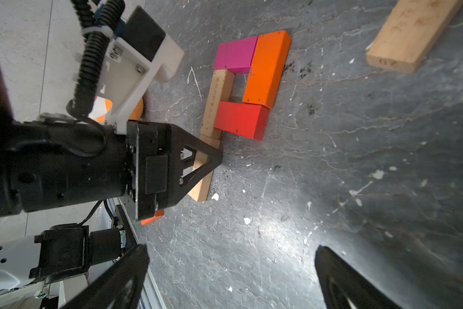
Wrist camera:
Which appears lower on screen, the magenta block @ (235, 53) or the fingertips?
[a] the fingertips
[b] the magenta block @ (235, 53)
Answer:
[a]
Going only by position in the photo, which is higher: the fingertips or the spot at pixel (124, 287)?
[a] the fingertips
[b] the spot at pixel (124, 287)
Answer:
[a]
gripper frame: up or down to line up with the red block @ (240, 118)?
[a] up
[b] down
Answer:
[a]
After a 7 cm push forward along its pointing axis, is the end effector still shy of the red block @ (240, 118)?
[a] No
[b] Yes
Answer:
[b]
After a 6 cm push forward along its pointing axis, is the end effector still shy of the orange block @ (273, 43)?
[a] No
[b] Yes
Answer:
[b]
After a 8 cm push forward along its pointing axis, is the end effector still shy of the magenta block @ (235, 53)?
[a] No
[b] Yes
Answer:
[b]
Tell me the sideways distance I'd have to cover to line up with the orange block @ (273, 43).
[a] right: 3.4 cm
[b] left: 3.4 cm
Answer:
[a]
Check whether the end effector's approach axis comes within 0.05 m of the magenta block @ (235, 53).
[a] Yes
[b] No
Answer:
[b]
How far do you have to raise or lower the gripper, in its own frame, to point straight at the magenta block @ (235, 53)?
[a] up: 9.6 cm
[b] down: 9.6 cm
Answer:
[a]
